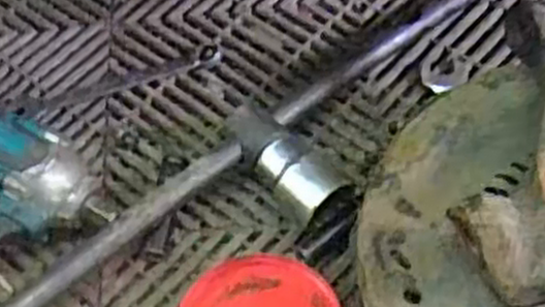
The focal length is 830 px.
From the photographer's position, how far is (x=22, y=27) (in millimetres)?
666

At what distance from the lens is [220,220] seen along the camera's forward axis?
1.849 feet

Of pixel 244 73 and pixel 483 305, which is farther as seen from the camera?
pixel 244 73

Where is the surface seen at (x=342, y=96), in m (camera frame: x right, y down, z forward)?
(0.051, -0.042, 0.612)

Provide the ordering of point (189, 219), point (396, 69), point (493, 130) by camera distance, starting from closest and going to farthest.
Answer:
point (493, 130) < point (189, 219) < point (396, 69)

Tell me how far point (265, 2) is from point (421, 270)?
29.0cm

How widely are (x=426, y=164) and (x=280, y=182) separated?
0.315ft

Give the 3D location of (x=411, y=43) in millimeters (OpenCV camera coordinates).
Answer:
(100, -79, 608)

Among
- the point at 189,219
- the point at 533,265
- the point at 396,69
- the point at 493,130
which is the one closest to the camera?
the point at 533,265

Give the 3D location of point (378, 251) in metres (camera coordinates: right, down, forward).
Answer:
(0.058, 0.054, 0.457)

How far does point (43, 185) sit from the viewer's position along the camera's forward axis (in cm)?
51.7

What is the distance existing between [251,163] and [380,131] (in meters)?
0.101

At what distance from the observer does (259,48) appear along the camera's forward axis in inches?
25.16

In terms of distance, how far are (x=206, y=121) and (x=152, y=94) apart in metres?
0.049

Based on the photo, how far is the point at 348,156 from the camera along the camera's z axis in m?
0.582

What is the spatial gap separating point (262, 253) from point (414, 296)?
12.7 cm

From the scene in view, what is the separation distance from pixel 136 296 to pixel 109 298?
1.8 cm

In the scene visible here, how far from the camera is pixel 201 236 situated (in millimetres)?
556

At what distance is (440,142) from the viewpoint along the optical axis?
502 millimetres

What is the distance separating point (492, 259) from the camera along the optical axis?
398 millimetres

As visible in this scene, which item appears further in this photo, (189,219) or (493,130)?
(189,219)

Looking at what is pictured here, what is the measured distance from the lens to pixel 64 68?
63.9 centimetres

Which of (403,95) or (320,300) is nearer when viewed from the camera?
(320,300)
